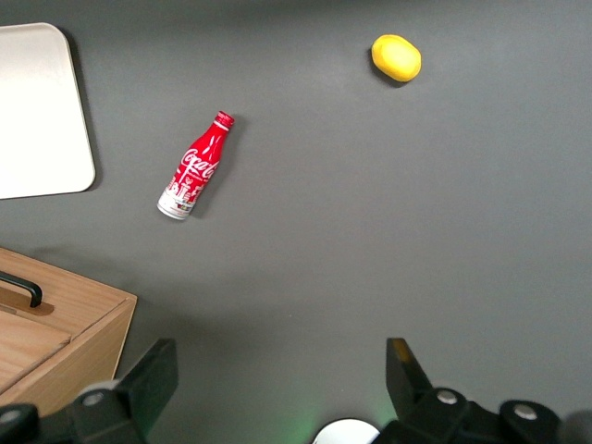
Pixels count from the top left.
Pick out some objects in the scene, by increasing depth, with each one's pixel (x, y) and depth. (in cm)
1. wooden drawer box: [72, 340]; 49.6 cm
2. yellow lemon: [394, 55]; 53.7 cm
3. red coca-cola bottle: [202, 158]; 56.8 cm
4. white tray: [45, 149]; 60.7 cm

